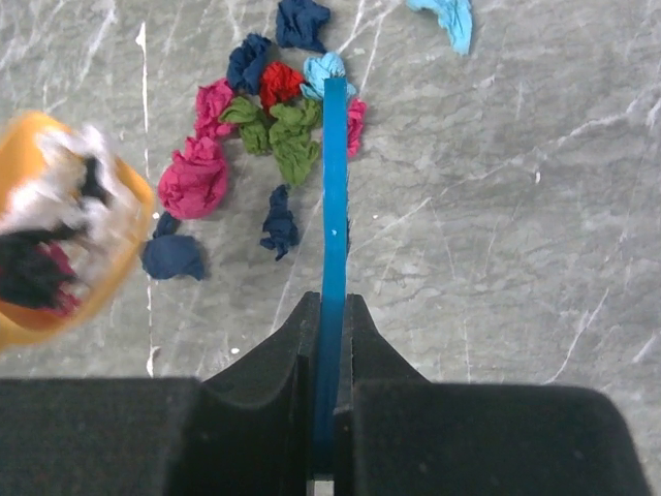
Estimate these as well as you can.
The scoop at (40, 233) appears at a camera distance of 24.0 centimeters.
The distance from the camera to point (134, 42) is 41.6 centimeters.
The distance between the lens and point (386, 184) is 36.5 centimeters.
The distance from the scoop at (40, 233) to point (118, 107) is 22.4 centimeters.
